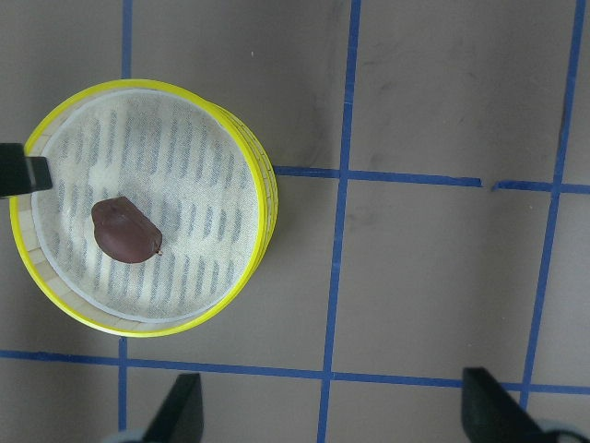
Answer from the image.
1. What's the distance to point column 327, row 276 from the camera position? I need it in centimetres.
About 48.8 cm.
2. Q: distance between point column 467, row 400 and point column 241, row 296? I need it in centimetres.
About 37.5 cm.
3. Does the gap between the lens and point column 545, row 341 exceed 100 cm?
No.
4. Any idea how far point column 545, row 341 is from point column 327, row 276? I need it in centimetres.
About 26.7 cm.
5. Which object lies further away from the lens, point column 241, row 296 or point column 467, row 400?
Point column 241, row 296.
